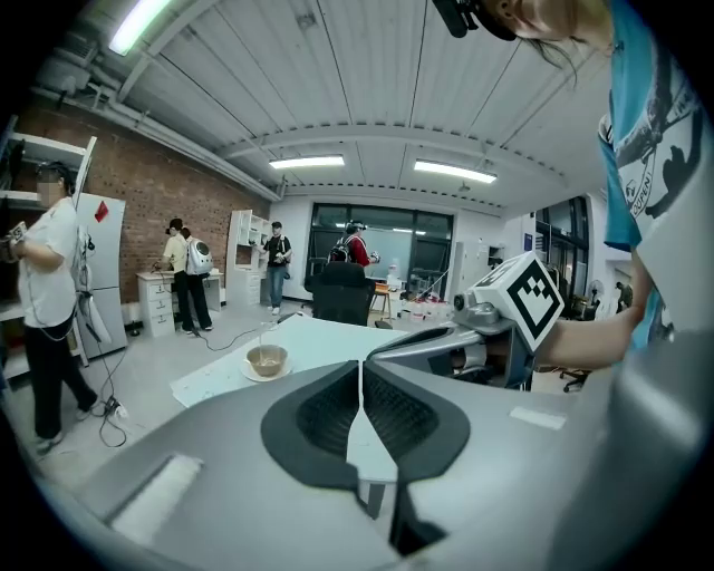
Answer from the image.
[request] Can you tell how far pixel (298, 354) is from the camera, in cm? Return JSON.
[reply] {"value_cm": 54.2}
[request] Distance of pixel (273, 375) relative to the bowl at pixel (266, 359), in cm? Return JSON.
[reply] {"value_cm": 6.6}
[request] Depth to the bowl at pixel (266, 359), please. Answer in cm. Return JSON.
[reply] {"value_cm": 44.3}
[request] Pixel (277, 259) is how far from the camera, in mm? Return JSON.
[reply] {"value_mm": 2839}
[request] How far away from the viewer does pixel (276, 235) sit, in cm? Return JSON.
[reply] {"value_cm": 289.6}
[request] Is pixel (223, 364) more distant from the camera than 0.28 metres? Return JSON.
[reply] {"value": true}
